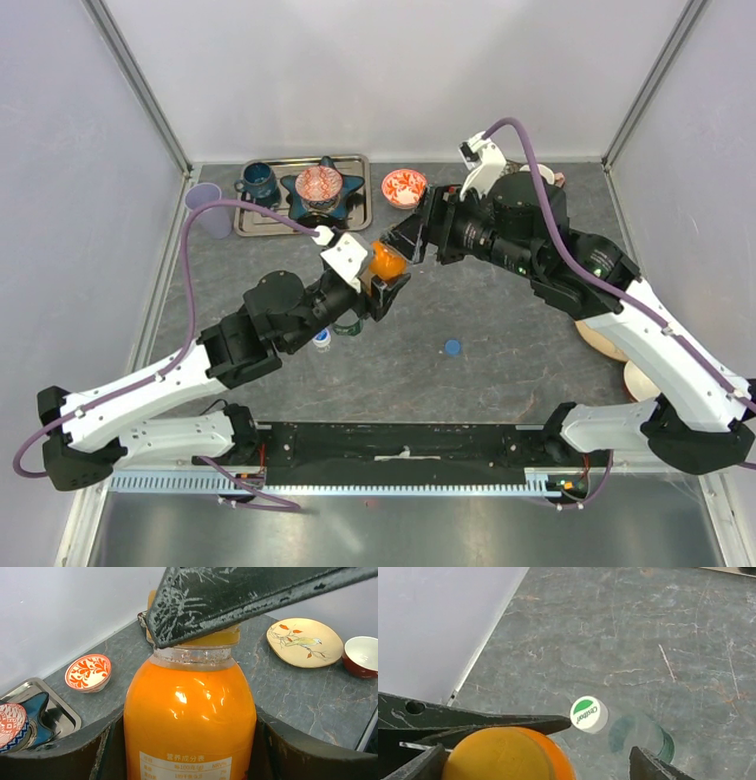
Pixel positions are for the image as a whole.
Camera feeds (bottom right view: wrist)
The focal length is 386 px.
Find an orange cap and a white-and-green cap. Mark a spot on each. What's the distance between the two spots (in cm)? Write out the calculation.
Orange cap: pixel (498, 779), depth ≈ 13.4 cm
White-and-green cap: pixel (587, 714), depth ≈ 34.8 cm
Offset in the image plane ≈ 5.8 cm
Depth offset = 34.8 - 13.4 = 21.4 cm
Straight-line distance = sqrt(offset in the image plane^2 + depth offset^2) = sqrt(5.8^2 + 21.4^2) = 22.2 cm
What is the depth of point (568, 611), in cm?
70.2
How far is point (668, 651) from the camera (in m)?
0.569
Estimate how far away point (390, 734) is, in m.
0.186
